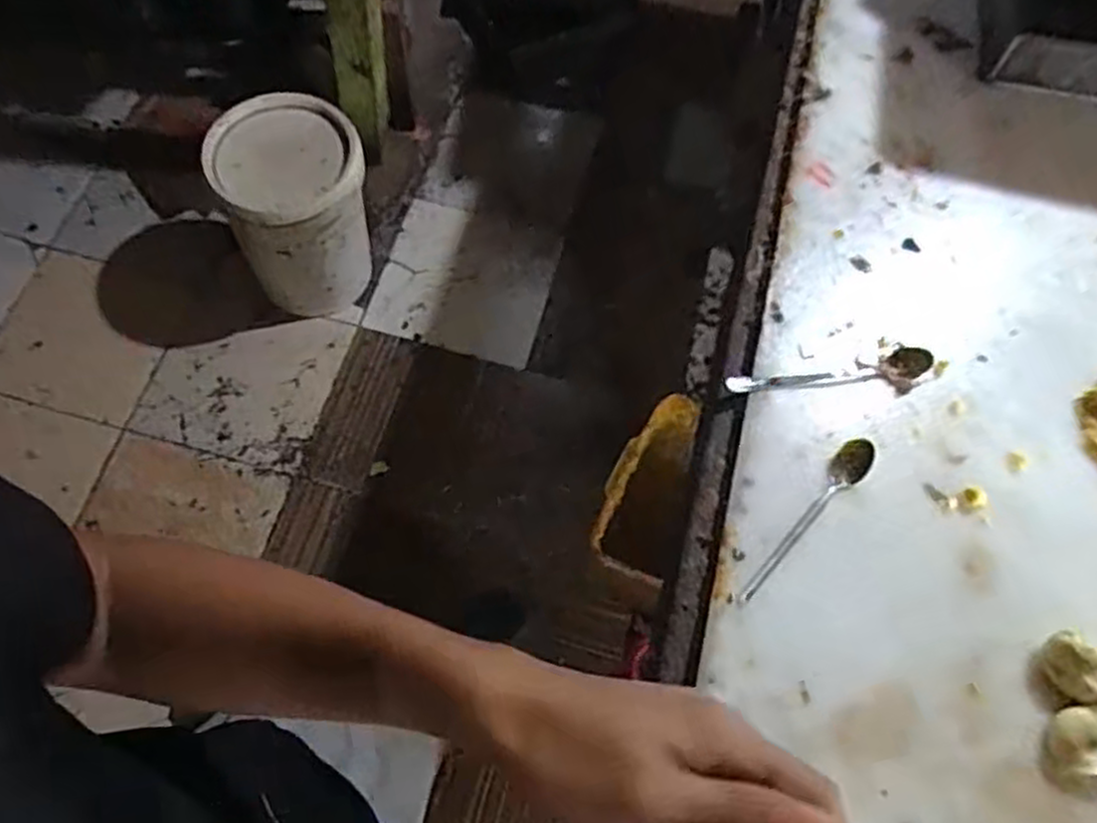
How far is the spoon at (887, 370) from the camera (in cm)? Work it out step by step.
Edges: (728, 377), (926, 375)
Real span parallel to the image plane ≈ 18.0 cm
Apparent span = √((926 - 728)² + (377 - 375)²) = 198 px
Focal length ≈ 770 px
Distance from the camera = focal length · real span / apparent span = 770 · 18.0 / 198 = 70.0 cm
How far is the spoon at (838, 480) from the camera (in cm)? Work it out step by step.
Edges: (875, 449), (736, 598)
Real span parallel to the image plane ≈ 17.2 cm
Apparent span = √((875 - 736)² + (598 - 449)²) = 204 px
Distance from the camera = focal length · real span / apparent span = 770 · 17.2 / 204 = 64.9 cm
